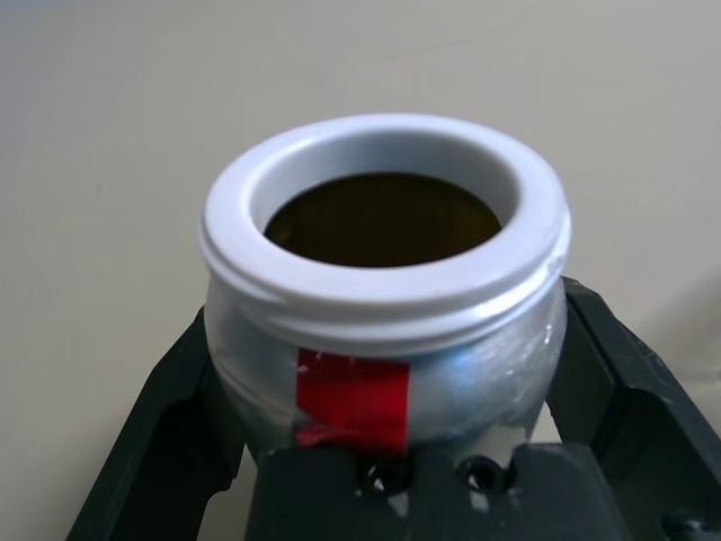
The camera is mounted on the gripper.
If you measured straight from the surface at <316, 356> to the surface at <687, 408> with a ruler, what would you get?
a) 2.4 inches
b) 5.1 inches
a)

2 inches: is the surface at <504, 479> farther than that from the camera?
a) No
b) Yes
b)

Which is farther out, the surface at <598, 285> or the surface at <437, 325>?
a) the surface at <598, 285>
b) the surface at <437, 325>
a)

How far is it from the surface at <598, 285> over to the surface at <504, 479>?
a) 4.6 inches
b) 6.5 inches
b)

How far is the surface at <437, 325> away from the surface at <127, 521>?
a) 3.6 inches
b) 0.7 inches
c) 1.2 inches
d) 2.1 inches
d)

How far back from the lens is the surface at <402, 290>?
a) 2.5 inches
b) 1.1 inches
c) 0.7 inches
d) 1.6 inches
a)

